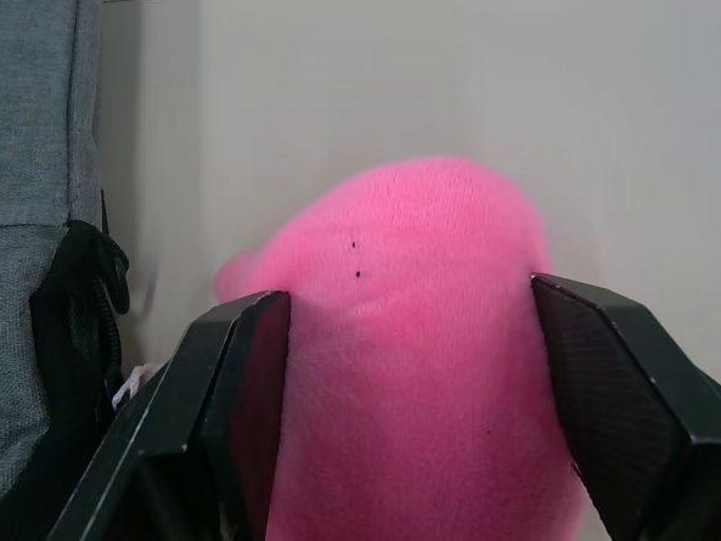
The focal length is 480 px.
- Work out whether the point at (x=85, y=153) or the point at (x=534, y=341) is the more distant one. Return JSON.
- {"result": "point at (x=85, y=153)"}
- Report the depth value at the point at (x=316, y=494). Measure in centimetres. Round it. Return JSON.
- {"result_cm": 8}
- Please report the distance between the lens and the point at (x=350, y=512). Measure in centimetres. Round it. Return JSON.
- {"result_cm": 8}
- Estimate the distance between the camera and the point at (x=477, y=338). Measure in centimetres. Round it. Return JSON.
- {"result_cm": 9}
